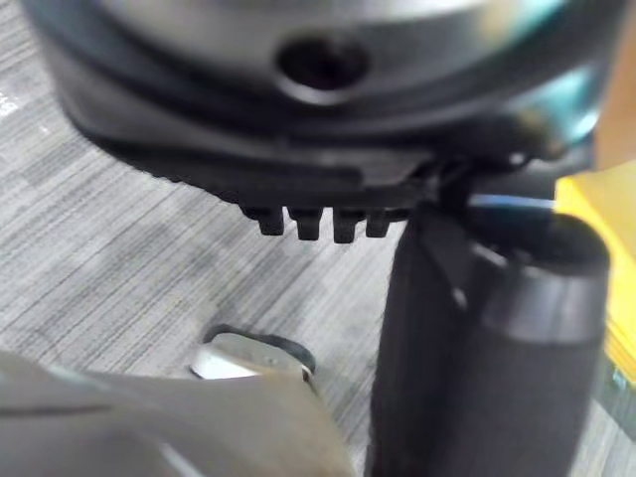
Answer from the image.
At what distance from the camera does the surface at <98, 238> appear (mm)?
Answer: It's about 490 mm away.
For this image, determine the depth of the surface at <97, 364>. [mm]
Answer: Roughly 475 mm.
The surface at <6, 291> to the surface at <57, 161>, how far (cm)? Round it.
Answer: That's roughly 22 cm.
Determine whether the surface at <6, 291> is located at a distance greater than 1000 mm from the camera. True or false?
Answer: False.
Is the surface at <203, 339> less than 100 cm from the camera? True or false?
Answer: True.
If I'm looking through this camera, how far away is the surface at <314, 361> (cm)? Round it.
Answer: 57 cm from the camera.
